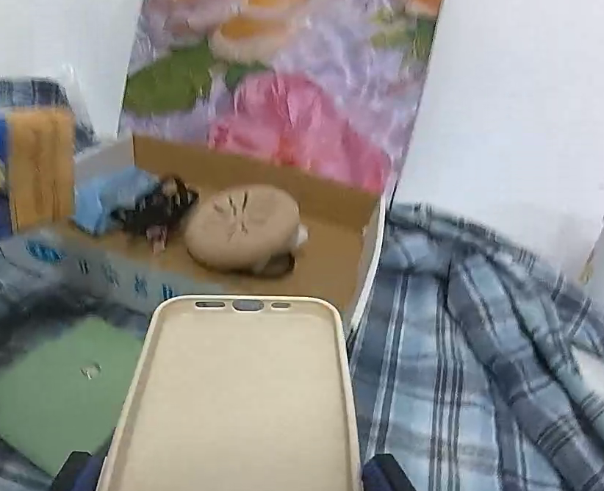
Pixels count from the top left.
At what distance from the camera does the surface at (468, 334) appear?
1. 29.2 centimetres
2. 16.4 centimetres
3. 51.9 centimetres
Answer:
1
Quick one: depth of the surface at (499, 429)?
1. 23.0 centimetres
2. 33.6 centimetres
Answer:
1
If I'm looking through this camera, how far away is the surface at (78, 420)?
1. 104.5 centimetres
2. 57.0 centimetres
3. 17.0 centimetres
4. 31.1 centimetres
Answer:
3
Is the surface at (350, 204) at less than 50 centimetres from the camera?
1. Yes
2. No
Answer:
1
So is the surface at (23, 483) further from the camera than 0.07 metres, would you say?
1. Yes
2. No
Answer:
1
